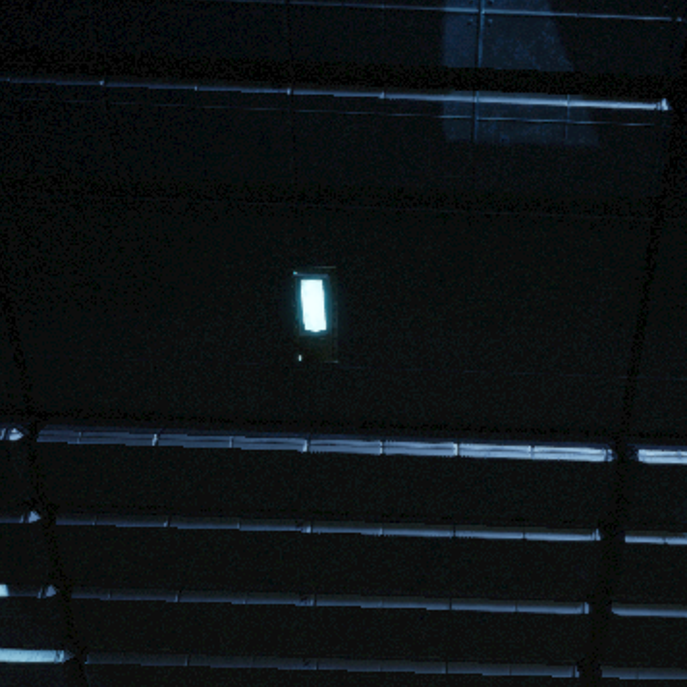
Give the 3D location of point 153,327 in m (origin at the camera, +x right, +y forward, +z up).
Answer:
(-1.76, 6.31, 0.12)

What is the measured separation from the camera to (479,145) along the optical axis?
5219mm

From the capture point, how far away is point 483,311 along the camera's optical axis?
579 centimetres

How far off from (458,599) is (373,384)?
8.68ft

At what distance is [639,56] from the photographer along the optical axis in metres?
4.86

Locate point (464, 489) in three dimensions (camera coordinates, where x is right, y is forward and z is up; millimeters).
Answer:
(1242, 6075, -1498)

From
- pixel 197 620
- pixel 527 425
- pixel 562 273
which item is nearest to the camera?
pixel 562 273

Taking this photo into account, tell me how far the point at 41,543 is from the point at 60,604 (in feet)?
2.75

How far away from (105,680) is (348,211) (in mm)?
6095

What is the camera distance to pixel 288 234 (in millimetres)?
5879

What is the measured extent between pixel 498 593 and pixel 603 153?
4680 mm

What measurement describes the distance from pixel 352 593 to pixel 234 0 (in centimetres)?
568

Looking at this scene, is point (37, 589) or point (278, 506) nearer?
point (278, 506)

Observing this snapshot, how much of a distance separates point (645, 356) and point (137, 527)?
5.49m

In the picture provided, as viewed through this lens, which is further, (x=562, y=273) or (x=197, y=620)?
(x=197, y=620)

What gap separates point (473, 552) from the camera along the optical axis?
6.26 m

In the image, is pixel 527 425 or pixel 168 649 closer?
pixel 527 425

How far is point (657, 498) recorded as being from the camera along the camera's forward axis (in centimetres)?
580

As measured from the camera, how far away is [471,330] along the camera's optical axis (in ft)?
19.2

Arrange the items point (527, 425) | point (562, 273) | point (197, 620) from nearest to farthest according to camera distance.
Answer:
point (562, 273) < point (527, 425) < point (197, 620)

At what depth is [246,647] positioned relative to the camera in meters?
6.99

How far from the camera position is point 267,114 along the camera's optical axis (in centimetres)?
543

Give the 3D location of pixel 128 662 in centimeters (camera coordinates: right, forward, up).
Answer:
(-246, 728, -374)
